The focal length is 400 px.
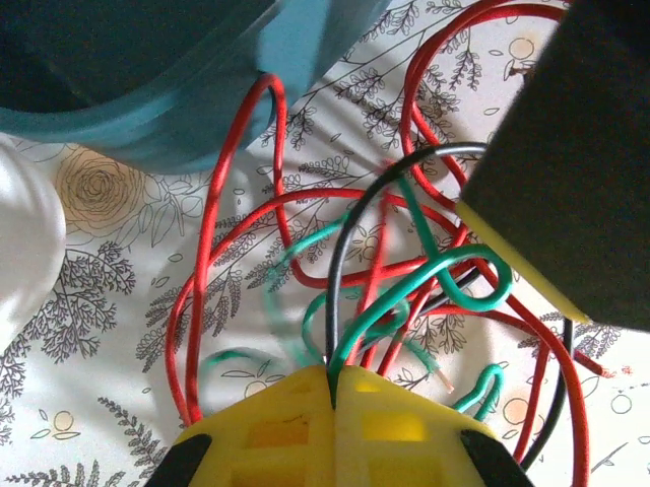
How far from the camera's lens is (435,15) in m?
0.154

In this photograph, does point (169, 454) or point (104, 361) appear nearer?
point (169, 454)

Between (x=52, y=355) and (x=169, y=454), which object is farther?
(x=52, y=355)

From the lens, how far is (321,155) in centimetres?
15.0

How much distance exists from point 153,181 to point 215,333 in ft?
0.213

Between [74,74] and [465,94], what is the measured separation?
0.161 metres

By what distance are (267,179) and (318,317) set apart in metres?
0.055

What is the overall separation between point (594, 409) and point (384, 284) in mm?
78

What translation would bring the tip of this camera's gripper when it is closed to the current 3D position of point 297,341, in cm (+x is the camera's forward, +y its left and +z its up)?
(4.5, 1.3, 0.0)

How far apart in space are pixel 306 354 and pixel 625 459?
4.15 inches

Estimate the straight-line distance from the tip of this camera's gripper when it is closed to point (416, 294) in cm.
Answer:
4.9

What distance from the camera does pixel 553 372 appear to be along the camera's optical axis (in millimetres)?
129

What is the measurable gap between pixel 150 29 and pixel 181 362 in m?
0.137

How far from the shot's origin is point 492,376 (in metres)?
0.130

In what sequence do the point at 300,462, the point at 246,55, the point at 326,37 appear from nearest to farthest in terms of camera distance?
the point at 300,462 → the point at 246,55 → the point at 326,37

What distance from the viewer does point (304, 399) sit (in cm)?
7.6

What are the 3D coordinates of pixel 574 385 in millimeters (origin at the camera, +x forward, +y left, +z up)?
(111, -70, -40)

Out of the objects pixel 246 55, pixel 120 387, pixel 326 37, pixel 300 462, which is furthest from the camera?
pixel 120 387

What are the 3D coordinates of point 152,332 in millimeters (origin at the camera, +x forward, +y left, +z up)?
(146, 65, -33)

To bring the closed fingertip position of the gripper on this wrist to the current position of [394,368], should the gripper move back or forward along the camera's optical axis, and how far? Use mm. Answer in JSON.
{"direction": "forward", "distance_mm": 40}

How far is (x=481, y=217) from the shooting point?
0.070m

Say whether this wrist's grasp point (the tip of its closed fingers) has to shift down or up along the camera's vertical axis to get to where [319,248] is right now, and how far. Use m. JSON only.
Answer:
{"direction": "up", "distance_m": 0.033}

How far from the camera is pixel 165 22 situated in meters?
0.164

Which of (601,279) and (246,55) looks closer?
(601,279)

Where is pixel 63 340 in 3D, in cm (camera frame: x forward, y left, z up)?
(14.9, 10.1, -3.7)

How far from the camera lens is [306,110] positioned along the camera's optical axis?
0.503 feet

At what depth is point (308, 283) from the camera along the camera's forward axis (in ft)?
0.462
